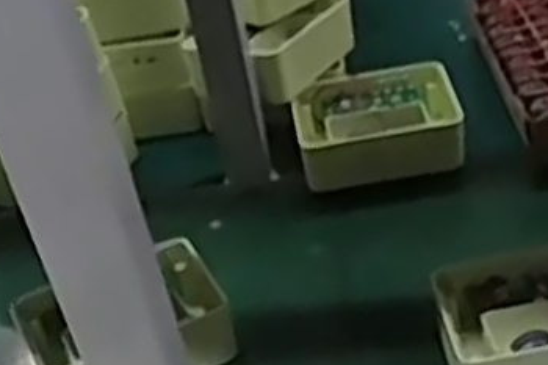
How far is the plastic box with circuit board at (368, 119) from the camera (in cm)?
93.2
